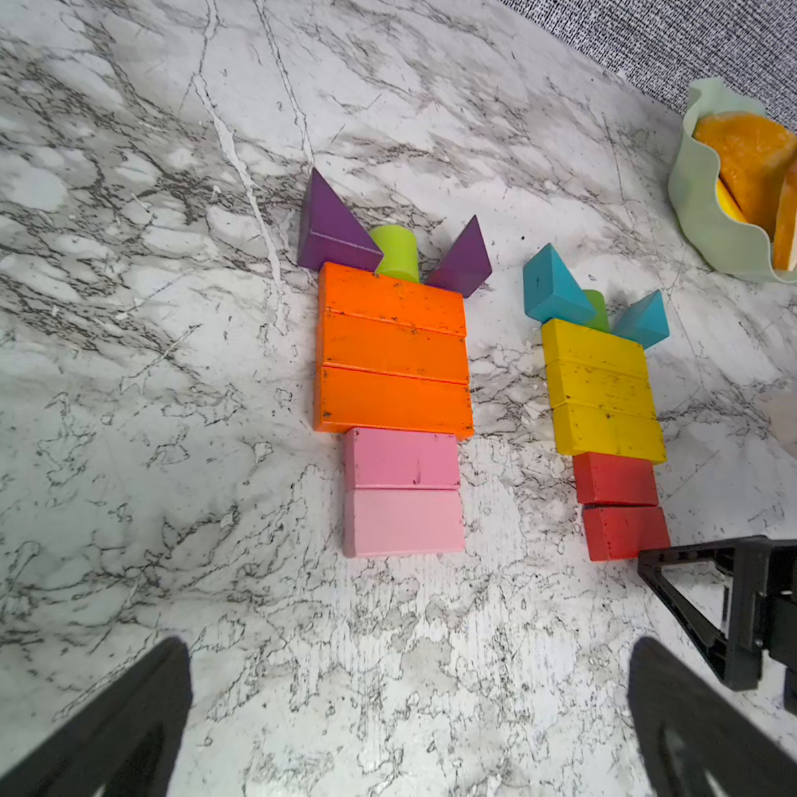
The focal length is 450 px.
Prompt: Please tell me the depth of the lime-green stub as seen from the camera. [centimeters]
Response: 26.1 centimeters

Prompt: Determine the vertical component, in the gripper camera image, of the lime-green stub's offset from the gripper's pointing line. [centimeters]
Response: Up by 4.5 centimeters

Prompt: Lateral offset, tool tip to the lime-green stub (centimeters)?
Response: Left by 0.2 centimeters

